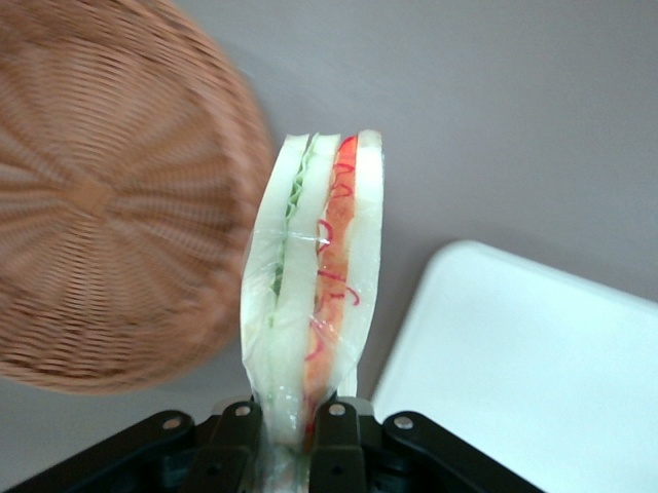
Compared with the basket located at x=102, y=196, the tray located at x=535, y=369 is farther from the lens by 1.8 in.
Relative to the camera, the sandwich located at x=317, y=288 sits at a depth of 5.4 in.
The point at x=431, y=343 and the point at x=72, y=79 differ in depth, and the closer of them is the point at x=72, y=79.
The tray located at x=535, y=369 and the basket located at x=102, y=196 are 15.5 in apart.
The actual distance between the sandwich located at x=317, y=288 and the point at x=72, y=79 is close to 10.7 in.
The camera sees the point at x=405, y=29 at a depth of 11.4 in.
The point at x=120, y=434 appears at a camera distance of 4.1 in.
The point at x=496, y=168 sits 12.4 in from the camera.
